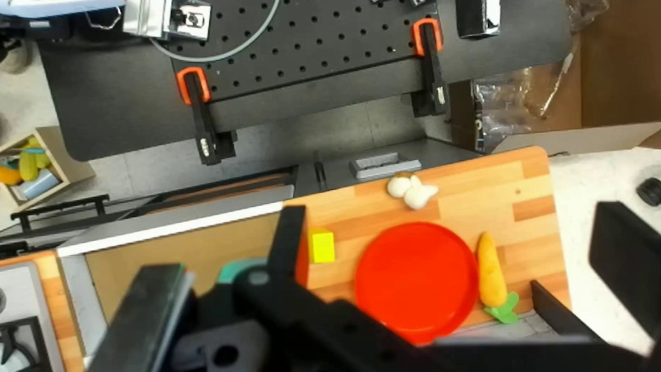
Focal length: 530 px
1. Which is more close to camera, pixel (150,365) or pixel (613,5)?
Pixel (150,365).
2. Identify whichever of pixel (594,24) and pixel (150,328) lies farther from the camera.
Pixel (594,24).
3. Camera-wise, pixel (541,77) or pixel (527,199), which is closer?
Pixel (527,199).
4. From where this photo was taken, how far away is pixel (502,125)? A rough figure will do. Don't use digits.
One hundred twenty-six centimetres.
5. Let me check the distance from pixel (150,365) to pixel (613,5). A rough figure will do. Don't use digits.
One hundred thirty-one centimetres.
